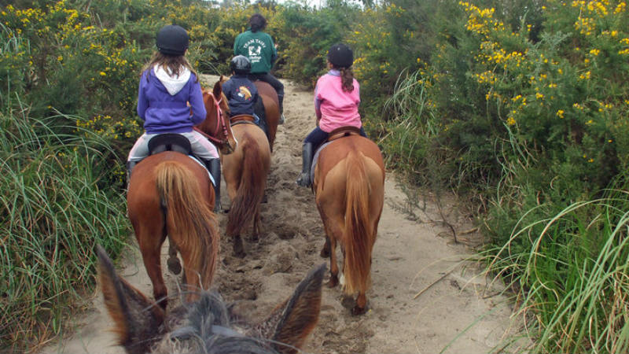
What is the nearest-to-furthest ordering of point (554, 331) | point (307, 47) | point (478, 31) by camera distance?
point (554, 331), point (478, 31), point (307, 47)

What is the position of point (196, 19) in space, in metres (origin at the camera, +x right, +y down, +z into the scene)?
(-3.93, -5.26, 16.06)

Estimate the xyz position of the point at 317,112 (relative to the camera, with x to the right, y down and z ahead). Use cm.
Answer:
(3, -77, 571)

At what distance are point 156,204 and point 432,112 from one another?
5110 millimetres

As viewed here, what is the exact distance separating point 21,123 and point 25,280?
1.82 m

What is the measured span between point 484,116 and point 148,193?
458 cm

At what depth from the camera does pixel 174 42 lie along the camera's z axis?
14.0 feet

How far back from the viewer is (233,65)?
6832 mm

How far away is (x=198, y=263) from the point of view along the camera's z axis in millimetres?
3787

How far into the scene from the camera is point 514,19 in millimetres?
7043

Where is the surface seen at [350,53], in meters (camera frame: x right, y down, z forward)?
(0.39, -1.34, 5.25)

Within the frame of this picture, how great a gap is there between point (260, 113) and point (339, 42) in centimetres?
553

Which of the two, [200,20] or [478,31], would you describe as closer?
[478,31]

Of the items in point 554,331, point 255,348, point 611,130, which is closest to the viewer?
point 255,348

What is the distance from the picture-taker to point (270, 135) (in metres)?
7.89

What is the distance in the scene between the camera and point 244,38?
852 centimetres

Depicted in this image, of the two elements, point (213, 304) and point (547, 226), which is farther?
point (547, 226)

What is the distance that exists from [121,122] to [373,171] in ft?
11.8

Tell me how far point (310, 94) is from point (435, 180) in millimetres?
7765

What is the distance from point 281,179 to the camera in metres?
8.00

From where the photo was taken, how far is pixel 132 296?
166 centimetres

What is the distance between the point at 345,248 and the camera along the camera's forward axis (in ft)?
14.7
